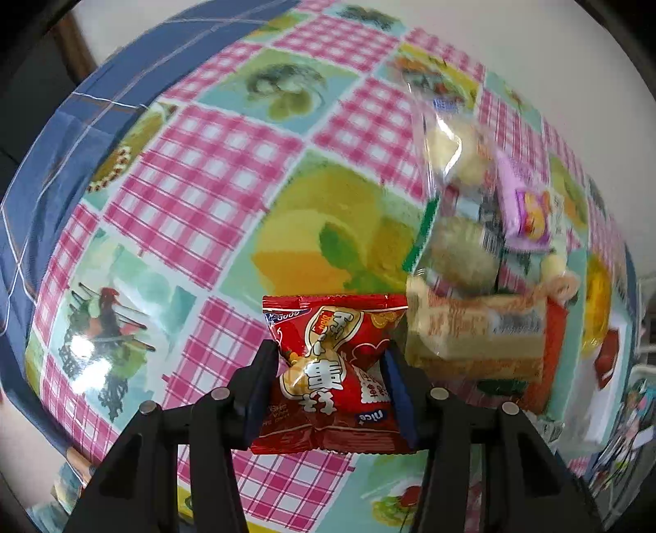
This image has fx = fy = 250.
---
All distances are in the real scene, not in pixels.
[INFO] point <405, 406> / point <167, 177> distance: 8.0 inches
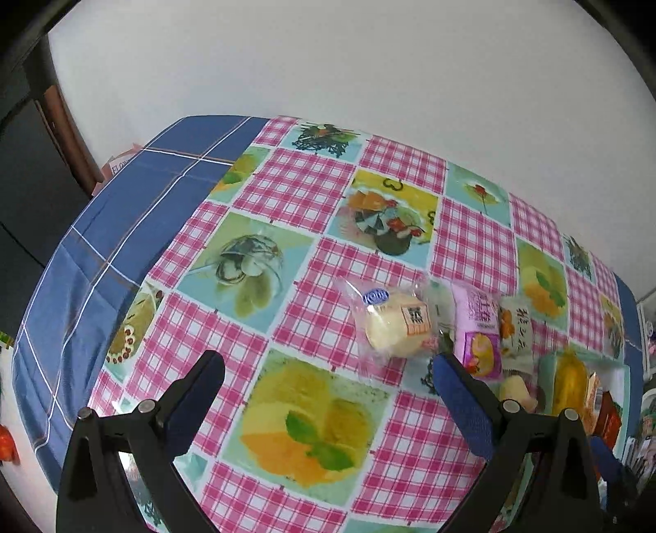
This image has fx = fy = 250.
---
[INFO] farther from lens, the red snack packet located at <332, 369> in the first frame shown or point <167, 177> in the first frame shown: point <167, 177> in the first frame shown
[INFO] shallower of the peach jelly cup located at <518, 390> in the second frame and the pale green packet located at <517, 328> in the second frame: the peach jelly cup
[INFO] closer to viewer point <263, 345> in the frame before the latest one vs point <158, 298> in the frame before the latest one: point <263, 345> in the frame before the latest one
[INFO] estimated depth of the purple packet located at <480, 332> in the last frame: 7.7 inches
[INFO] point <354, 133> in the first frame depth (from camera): 6.9 inches
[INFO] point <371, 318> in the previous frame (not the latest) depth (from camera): 4.1 inches
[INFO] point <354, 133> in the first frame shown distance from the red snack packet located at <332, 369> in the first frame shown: 6.9 inches
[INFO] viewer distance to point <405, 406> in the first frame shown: 3.0 inches
